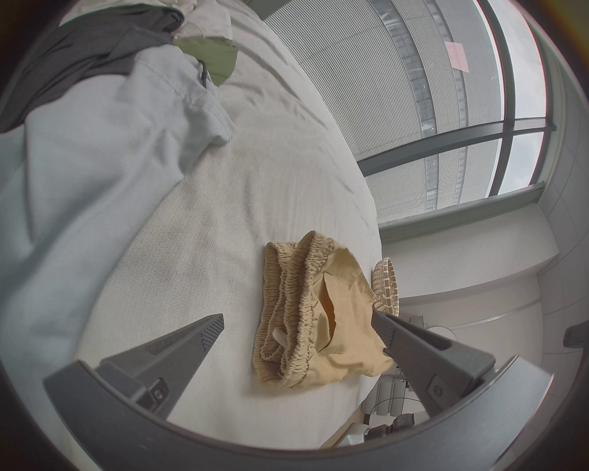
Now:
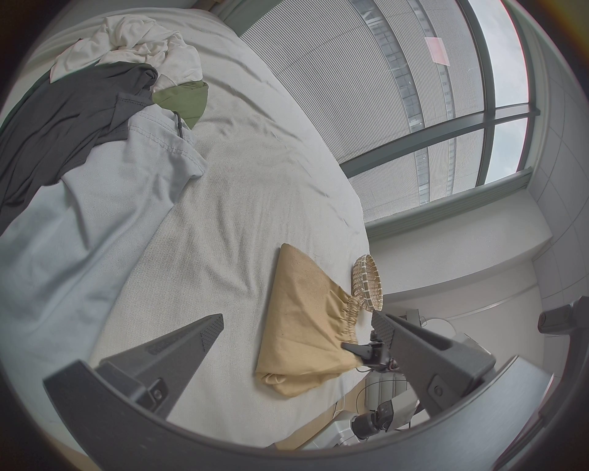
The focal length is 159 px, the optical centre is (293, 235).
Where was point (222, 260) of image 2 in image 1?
[250, 263]
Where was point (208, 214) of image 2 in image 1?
[232, 196]
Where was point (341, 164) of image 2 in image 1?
[357, 161]
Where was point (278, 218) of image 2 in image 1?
[311, 211]
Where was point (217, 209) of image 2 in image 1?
[244, 190]
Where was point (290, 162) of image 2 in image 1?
[319, 150]
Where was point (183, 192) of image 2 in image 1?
[199, 161]
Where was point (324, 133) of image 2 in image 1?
[343, 128]
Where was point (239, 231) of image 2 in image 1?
[271, 224]
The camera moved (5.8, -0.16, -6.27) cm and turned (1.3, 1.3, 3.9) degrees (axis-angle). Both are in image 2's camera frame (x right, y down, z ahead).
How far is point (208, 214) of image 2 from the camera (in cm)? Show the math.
Same point in image 1: (232, 196)
Lens distortion: too large to triangulate
Depth ~ 21.9 cm
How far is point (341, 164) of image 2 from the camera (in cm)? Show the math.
Same point in image 1: (357, 161)
Lens distortion: too large to triangulate
Depth ~ 141.0 cm
